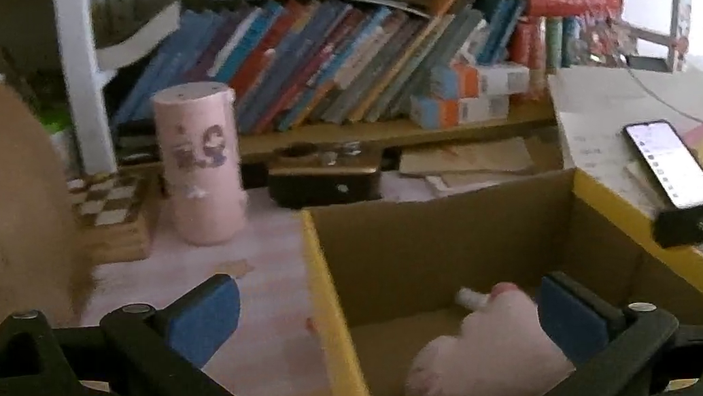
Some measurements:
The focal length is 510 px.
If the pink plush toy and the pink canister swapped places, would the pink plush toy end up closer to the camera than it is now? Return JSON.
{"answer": "no"}
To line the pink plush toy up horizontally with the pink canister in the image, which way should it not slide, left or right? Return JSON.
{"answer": "right"}
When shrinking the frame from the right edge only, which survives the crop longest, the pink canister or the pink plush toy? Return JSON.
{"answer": "the pink canister"}
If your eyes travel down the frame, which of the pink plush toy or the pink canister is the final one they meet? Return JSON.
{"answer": "the pink plush toy"}
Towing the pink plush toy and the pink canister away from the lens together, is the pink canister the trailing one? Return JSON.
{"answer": "no"}
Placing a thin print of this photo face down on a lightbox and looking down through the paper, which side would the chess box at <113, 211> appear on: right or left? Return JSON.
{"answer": "right"}
